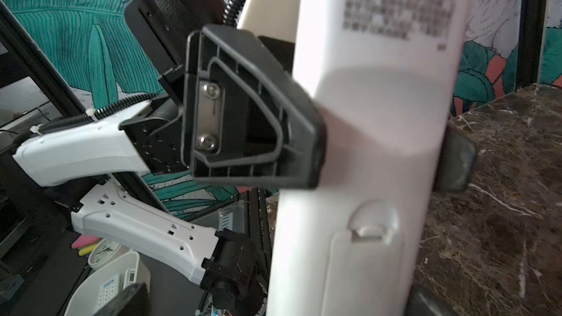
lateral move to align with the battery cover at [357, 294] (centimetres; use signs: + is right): 2.8
